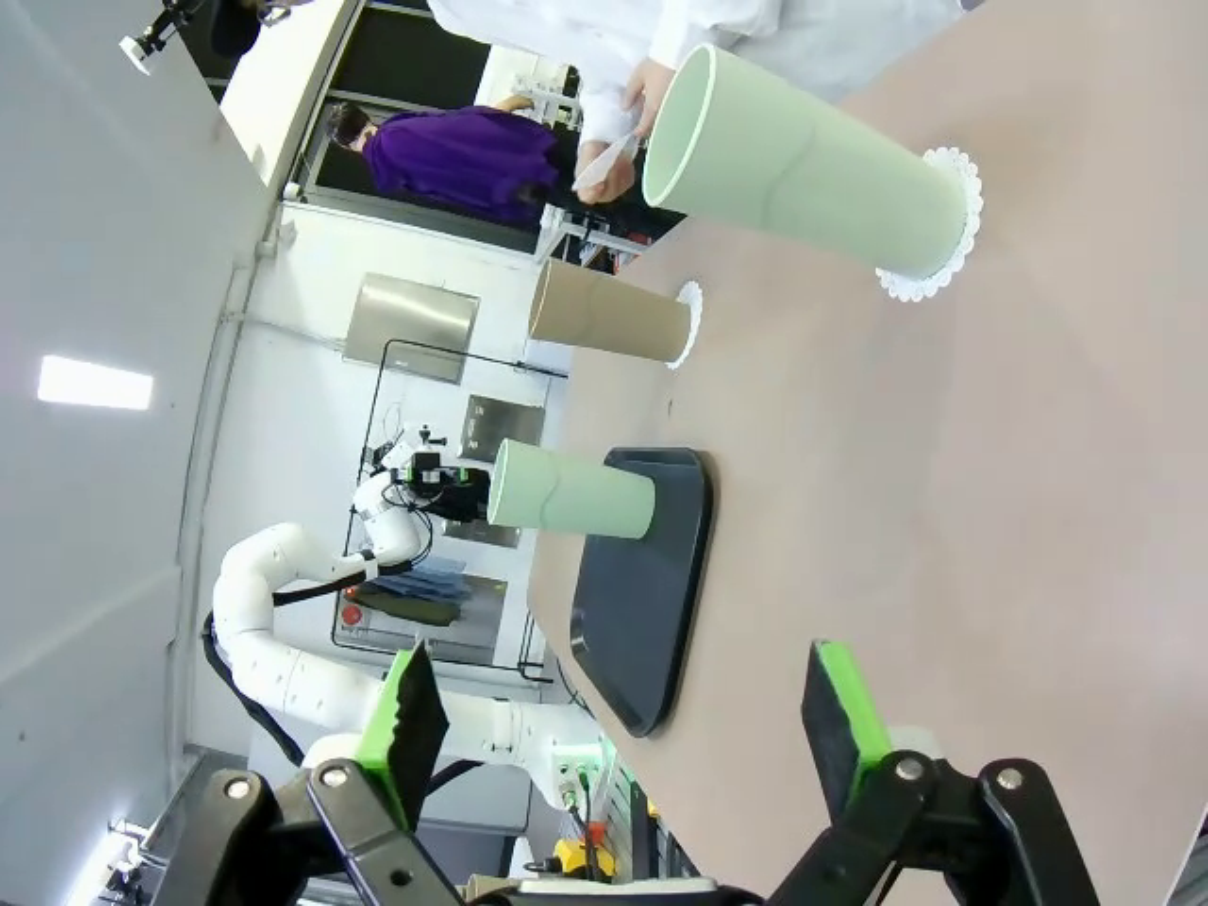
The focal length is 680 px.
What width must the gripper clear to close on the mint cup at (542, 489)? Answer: 7.2 cm
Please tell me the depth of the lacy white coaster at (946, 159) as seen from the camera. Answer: 33.1 cm
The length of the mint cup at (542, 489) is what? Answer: 16.1 cm
